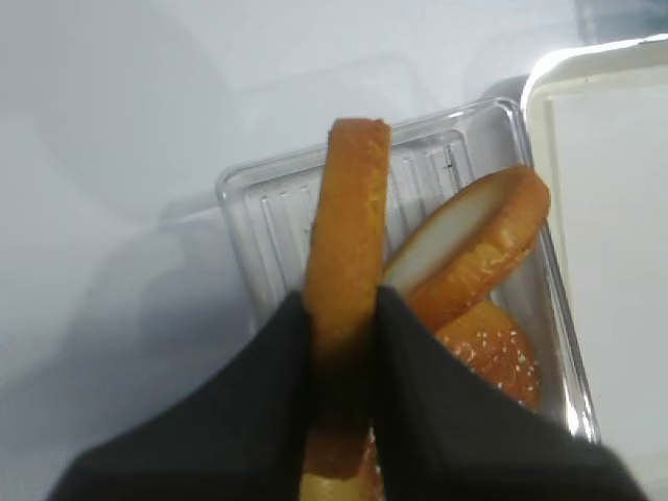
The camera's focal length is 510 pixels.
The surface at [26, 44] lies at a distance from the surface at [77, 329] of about 14 centimeters.
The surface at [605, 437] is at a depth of 29 centimeters.
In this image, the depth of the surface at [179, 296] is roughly 26 centimeters.
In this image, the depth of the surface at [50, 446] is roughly 26 centimeters.
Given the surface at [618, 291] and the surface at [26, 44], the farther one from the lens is the surface at [618, 291].
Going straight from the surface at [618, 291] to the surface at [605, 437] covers 8 centimeters.
